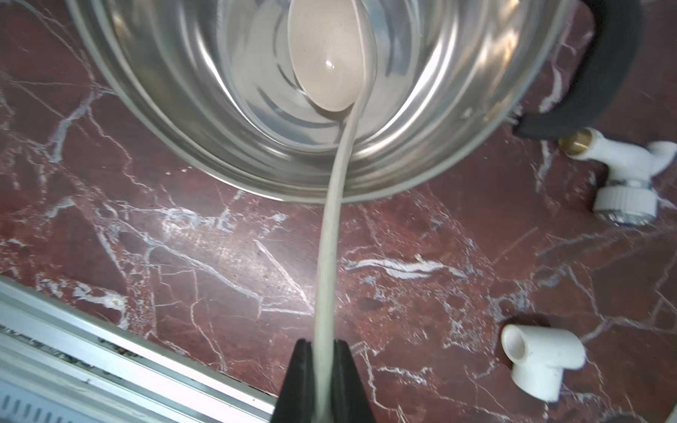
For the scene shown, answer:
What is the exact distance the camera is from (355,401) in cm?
6.6

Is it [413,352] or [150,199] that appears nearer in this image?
[150,199]

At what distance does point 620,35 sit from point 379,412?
34.5cm

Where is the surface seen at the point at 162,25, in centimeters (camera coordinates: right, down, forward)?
(-12.4, -12.2, 17.2)

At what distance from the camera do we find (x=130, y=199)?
241mm

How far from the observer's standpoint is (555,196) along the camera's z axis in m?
0.277

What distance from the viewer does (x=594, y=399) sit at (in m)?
0.311

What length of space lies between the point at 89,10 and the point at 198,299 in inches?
8.95

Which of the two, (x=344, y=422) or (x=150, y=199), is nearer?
(x=344, y=422)

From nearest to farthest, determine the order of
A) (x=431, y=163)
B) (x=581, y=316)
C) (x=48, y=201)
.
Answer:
(x=431, y=163) → (x=48, y=201) → (x=581, y=316)

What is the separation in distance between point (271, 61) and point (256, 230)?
15.2 centimetres

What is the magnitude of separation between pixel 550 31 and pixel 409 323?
24.8 centimetres

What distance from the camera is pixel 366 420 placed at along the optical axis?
6.1 centimetres

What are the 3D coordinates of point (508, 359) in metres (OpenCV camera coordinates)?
(0.188, 0.153, 0.296)

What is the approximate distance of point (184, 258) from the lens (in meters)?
0.252

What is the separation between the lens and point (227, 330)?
265 mm

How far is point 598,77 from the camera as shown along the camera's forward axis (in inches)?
5.35
